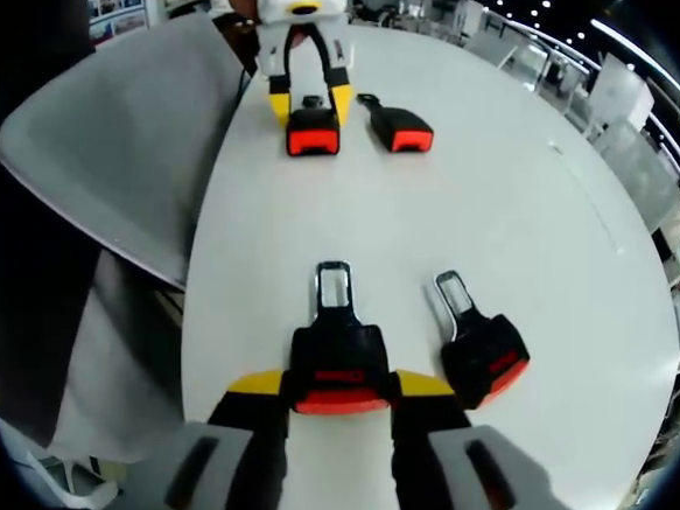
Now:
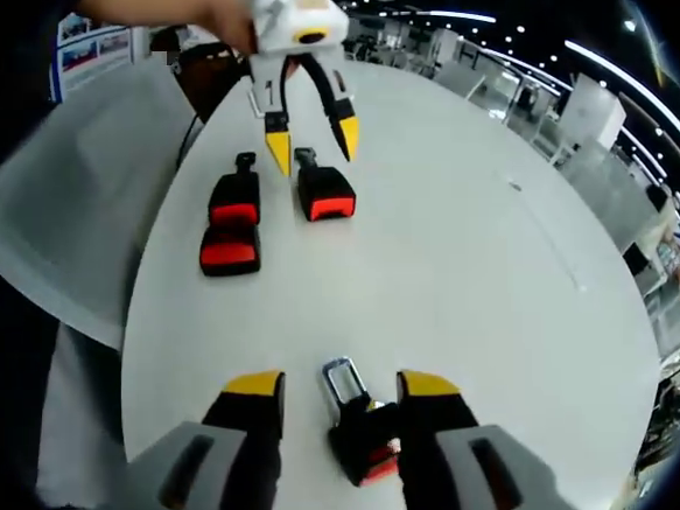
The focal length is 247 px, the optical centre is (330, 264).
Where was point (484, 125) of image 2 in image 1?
[518, 93]
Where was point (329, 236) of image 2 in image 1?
[408, 169]
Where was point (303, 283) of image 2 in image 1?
[392, 207]
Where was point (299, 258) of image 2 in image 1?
[383, 186]
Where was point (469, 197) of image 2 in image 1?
[519, 152]
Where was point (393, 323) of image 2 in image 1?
[478, 249]
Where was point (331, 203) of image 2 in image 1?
[409, 138]
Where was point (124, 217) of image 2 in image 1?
[181, 154]
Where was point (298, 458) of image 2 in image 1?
hidden
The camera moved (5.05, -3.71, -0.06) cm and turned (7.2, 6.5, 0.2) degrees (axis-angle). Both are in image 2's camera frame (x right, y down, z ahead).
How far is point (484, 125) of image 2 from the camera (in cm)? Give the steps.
Same point in image 1: (518, 93)
Lens distortion: too large to triangulate
Depth by eye ≈ 68.8 cm
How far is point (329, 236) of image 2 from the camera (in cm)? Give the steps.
Same point in image 1: (408, 169)
Lens distortion: too large to triangulate
Depth by eye ≈ 23.8 cm
